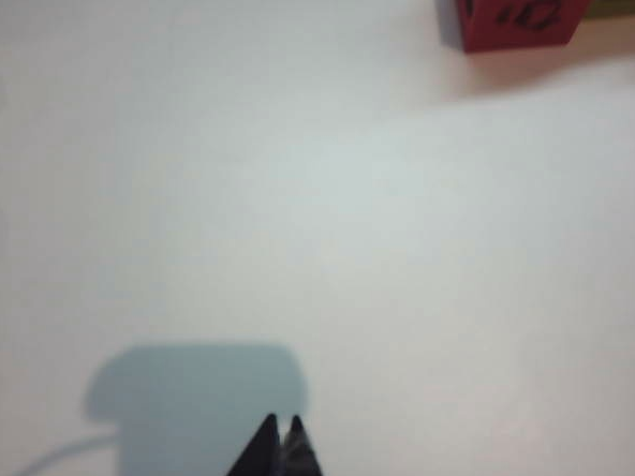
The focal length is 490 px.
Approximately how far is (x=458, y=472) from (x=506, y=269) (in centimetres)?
8.2

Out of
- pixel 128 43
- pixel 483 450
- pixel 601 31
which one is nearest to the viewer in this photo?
pixel 483 450

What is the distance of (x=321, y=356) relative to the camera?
0.655ft

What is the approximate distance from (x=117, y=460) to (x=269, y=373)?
0.223 feet

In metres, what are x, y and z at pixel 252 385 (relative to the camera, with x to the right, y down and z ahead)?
(-0.026, 0.060, 0.199)

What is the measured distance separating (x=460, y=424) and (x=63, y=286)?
0.595ft

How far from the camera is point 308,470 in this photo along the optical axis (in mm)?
80

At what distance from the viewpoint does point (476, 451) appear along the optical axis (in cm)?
18.0

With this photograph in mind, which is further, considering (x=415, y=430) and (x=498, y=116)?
(x=498, y=116)

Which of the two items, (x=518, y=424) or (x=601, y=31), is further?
(x=601, y=31)

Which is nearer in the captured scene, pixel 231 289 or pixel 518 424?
pixel 518 424

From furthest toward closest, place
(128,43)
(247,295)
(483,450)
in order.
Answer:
(128,43), (247,295), (483,450)

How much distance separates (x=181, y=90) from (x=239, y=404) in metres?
0.16

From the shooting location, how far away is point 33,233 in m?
0.24

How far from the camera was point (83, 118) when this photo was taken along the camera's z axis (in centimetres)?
25.7

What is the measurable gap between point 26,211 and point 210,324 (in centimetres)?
11.2

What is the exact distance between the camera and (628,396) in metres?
0.18

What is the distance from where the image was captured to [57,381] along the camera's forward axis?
0.21m

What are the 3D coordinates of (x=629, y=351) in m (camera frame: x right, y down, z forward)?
(0.120, 0.044, 0.185)

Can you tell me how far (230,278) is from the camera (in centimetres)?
21.7

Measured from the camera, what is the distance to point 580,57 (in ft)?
0.77

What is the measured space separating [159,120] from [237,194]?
0.06 metres

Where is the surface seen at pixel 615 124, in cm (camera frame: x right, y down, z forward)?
(13.5, -5.1, 21.9)
